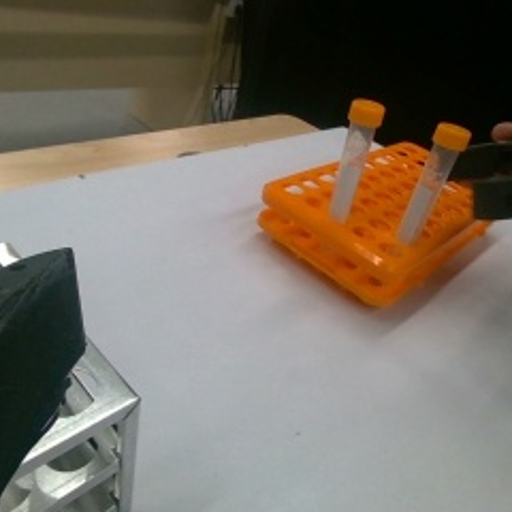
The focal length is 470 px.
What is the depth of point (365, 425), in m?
0.25
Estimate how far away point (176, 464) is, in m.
0.21
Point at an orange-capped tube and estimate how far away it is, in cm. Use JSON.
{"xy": [365, 112], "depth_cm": 28.5}
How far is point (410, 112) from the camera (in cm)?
121.8
